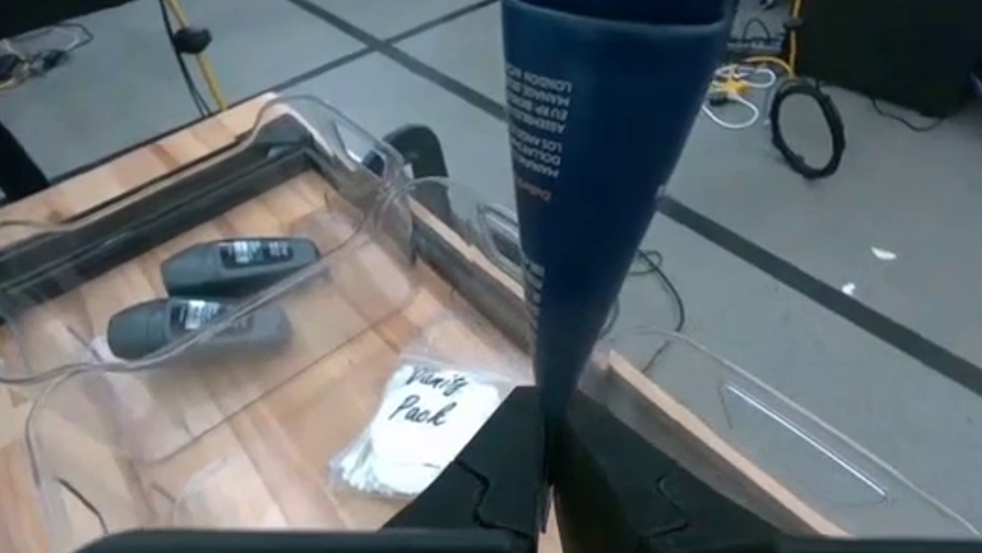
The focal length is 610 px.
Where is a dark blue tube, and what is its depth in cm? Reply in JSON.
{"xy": [587, 152], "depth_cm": 7.4}
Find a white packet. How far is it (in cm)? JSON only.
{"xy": [418, 415], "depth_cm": 34.5}
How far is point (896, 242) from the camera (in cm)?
161.8
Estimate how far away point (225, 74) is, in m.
2.824
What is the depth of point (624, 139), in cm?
7.3
